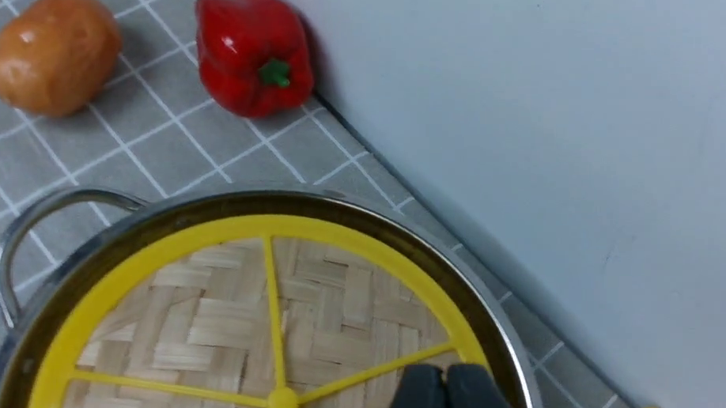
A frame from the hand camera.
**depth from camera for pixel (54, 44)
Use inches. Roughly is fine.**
That's 19 in.

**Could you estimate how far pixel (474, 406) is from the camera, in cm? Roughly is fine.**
Maybe 10 cm.

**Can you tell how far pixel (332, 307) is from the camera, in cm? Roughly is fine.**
Depth: 36 cm.

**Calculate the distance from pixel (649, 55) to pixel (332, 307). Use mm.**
roughly 190 mm

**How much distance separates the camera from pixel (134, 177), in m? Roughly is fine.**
Close to 0.50 m.

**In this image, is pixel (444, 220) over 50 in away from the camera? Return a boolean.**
false

